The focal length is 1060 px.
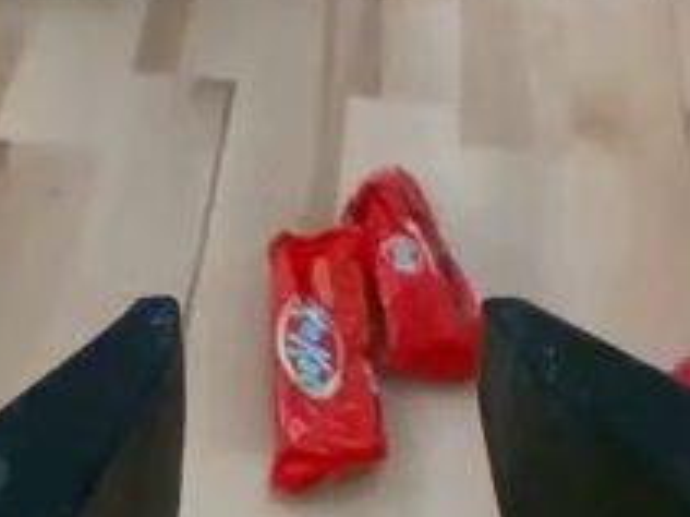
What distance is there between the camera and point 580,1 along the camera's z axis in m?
0.463

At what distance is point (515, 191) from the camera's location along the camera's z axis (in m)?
0.395

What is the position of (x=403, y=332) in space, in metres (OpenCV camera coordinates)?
(0.017, 0.022, 0.334)

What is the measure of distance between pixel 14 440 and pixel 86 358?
17 mm

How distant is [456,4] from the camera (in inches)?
17.86

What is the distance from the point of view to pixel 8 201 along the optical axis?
36.8 centimetres

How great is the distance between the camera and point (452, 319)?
1.102 feet

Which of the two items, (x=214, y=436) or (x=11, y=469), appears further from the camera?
(x=214, y=436)

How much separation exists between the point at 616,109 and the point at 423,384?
15.1cm

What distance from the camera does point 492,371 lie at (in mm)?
106

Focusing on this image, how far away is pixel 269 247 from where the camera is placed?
0.353 meters

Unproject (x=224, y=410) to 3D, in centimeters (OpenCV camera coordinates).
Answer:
(-3.8, 4.6, 33.1)

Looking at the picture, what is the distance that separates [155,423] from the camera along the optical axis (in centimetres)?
8.6

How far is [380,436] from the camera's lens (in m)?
0.318

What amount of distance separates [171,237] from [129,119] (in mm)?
59

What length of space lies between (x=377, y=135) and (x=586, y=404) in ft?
1.066

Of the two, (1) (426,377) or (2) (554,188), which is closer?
(1) (426,377)

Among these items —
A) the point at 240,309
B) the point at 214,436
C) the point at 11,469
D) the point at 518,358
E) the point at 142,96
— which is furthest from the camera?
the point at 142,96

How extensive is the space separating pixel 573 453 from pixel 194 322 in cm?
27.0

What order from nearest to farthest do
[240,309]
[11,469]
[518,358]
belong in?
[11,469] → [518,358] → [240,309]

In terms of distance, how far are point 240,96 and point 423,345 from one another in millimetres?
134

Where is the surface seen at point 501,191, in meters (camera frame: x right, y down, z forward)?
(0.056, -0.025, 0.395)

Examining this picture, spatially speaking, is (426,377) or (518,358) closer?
(518,358)
